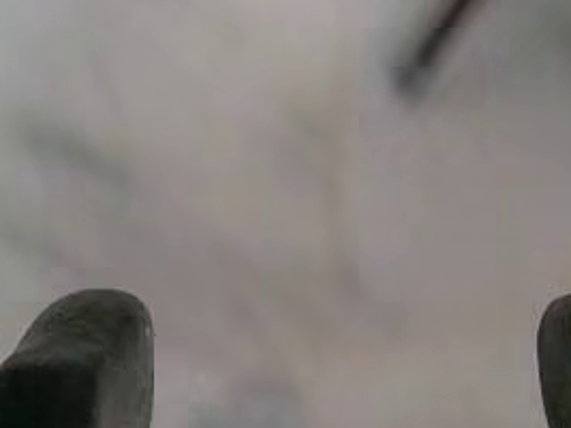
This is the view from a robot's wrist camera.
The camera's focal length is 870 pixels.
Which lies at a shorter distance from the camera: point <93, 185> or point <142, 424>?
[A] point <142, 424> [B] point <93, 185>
A
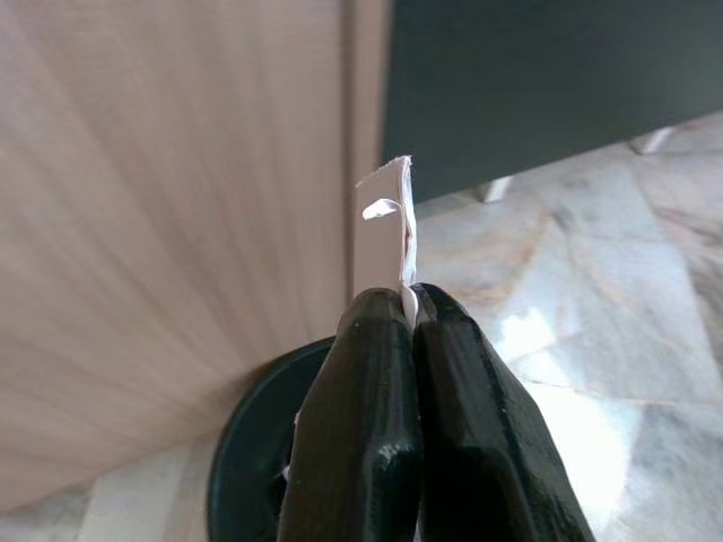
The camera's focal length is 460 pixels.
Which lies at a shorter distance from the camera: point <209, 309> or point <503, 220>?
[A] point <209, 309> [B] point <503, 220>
A
